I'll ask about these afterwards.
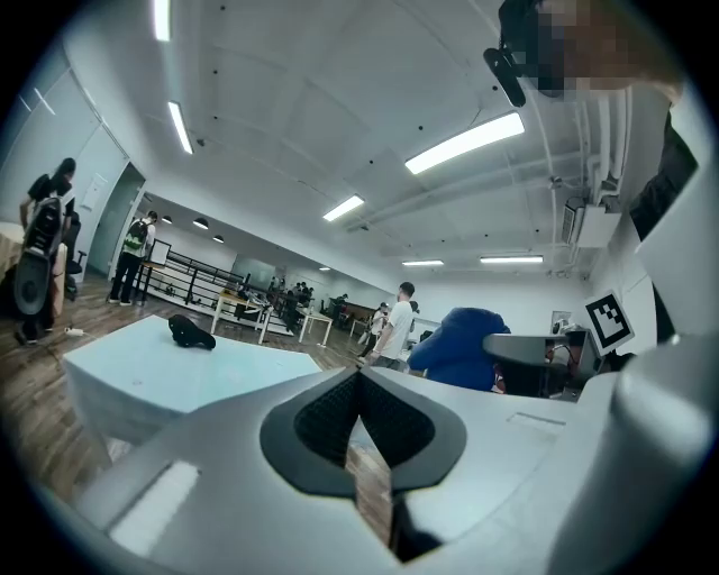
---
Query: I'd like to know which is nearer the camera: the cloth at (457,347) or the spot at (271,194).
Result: the cloth at (457,347)
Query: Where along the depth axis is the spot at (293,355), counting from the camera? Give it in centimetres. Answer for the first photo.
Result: ~117 centimeters
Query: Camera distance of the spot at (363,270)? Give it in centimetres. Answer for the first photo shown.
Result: ~543 centimeters
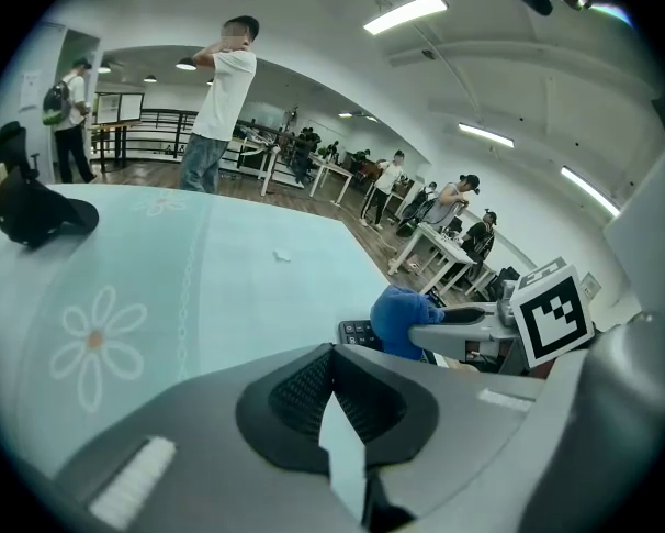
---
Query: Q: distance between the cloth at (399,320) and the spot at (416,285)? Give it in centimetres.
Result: ~239 centimeters
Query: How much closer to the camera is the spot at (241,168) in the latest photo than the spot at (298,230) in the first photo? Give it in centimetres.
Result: 148 centimeters
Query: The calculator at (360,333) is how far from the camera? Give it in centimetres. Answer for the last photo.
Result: ~24 centimeters
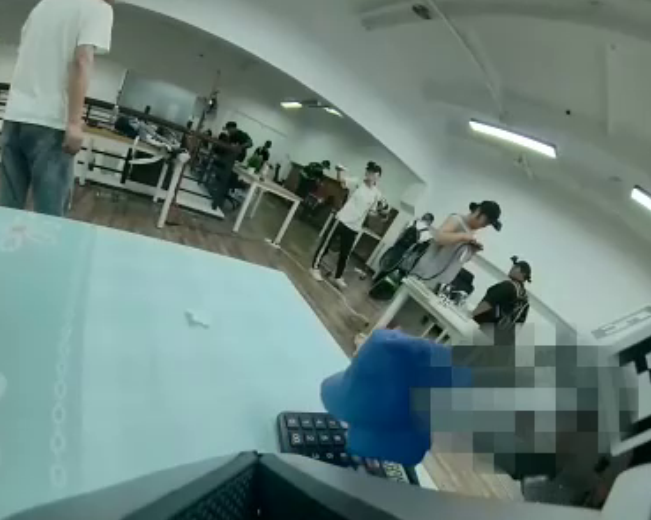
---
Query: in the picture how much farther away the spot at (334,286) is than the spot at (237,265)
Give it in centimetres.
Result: ~300 centimeters
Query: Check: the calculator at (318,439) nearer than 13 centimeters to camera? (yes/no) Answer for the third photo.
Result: no
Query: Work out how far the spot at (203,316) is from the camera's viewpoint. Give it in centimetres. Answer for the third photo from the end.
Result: ~287 centimeters
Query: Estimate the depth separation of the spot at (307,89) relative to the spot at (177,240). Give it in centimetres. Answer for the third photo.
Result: ~124 centimeters
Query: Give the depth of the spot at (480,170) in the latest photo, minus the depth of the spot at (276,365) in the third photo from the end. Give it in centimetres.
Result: 376 centimeters
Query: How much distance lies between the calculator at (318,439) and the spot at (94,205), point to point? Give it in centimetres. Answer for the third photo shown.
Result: ~293 centimeters
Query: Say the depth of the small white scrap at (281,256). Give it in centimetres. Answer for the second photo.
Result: ~33 centimeters
